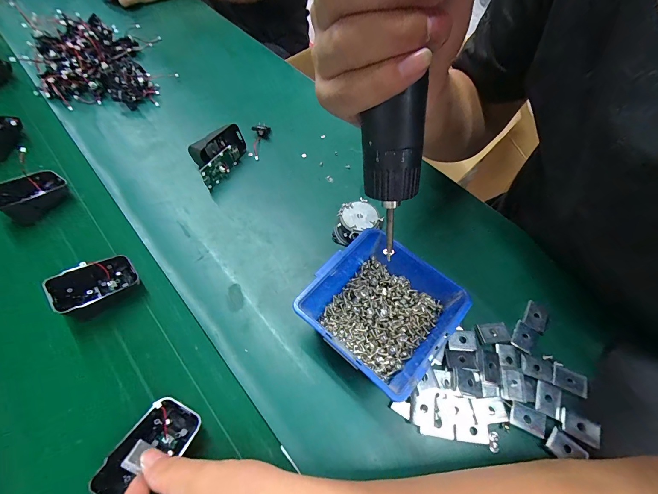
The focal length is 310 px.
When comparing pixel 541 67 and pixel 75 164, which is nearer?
pixel 541 67

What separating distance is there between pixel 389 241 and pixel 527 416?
205mm

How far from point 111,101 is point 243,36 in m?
0.286

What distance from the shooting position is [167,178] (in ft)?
1.282

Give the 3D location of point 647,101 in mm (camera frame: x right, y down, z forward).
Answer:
(177, -81, 169)

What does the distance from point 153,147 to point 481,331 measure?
18.02 inches

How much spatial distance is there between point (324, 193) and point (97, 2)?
2.211 feet

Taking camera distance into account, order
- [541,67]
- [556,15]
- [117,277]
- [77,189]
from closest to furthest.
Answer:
1. [556,15]
2. [541,67]
3. [117,277]
4. [77,189]

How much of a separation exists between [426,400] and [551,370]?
0.124 meters

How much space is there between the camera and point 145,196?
1.229ft

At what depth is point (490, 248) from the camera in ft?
1.175

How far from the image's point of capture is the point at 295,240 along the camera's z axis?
14.07 inches

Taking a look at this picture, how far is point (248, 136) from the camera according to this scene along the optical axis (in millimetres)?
421

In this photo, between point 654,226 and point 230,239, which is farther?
point 230,239

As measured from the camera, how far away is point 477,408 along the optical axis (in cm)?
26.1

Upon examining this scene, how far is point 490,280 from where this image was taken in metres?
0.339

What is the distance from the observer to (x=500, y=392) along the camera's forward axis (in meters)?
0.269

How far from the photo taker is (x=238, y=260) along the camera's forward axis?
337 mm

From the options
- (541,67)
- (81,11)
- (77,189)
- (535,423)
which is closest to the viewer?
(541,67)

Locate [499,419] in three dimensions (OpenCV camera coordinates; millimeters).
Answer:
(143, 144, 256)

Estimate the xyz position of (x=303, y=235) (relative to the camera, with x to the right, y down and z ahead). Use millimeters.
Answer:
(-30, -13, 362)

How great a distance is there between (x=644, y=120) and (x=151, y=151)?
0.481 metres

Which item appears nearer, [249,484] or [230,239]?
[249,484]
